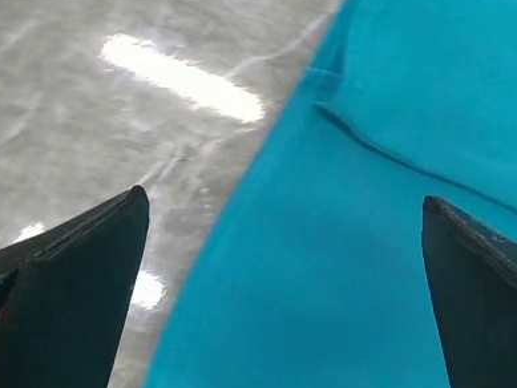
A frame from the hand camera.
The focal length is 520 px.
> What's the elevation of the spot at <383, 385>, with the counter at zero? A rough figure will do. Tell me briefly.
It's 0 mm up.
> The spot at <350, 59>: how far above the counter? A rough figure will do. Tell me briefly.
It's 15 mm up.
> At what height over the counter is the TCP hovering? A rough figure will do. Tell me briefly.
The drop is 138 mm.
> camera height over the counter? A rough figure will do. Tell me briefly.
It's 287 mm up.
